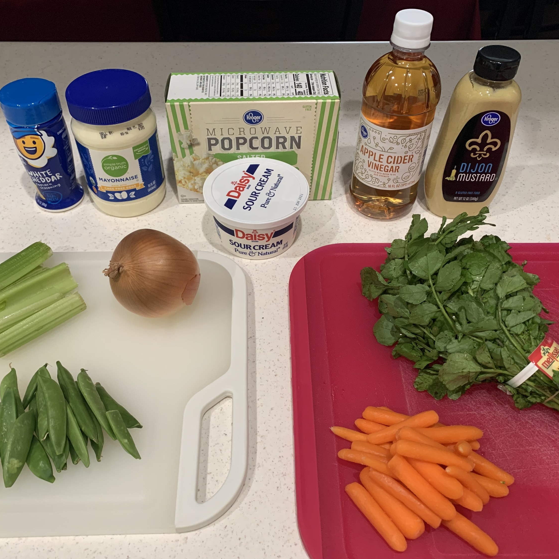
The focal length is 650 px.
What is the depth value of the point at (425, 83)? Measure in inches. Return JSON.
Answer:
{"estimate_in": 22.7}
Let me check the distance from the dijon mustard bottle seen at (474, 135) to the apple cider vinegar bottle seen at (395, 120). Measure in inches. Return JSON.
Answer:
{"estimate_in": 2.9}
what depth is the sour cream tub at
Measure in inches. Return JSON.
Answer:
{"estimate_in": 23.6}
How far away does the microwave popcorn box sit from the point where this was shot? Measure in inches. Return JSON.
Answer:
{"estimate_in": 24.3}
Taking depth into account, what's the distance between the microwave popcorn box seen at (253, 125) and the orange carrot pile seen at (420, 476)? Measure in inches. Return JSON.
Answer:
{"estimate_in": 13.7}
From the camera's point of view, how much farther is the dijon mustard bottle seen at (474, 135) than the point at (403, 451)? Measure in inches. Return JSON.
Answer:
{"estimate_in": 4.6}
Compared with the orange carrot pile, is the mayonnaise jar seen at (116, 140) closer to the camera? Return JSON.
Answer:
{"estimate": false}
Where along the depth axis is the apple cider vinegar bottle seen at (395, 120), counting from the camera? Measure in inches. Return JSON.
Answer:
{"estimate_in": 23.3}
